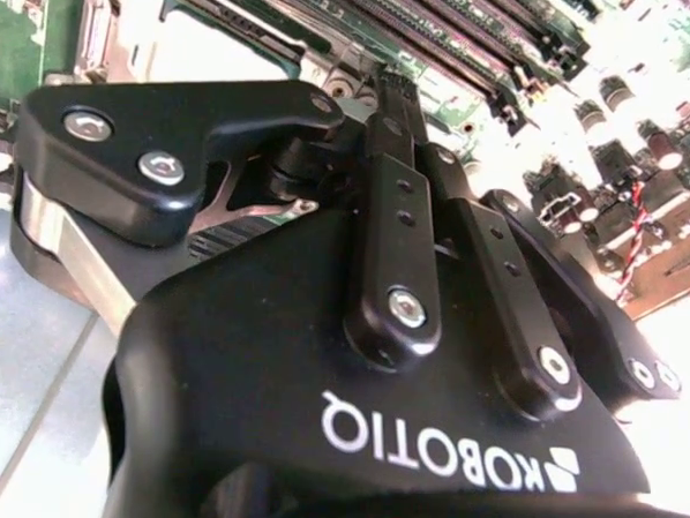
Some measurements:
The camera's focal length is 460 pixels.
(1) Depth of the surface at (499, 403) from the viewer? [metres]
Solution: Its depth is about 0.066 metres.
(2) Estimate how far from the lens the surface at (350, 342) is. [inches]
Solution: Roughly 2.5 inches.
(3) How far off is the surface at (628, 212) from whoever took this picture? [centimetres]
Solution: It's about 16.6 centimetres away.
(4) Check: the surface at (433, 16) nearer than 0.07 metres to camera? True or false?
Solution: False
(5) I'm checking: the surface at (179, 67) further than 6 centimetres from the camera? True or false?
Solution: True
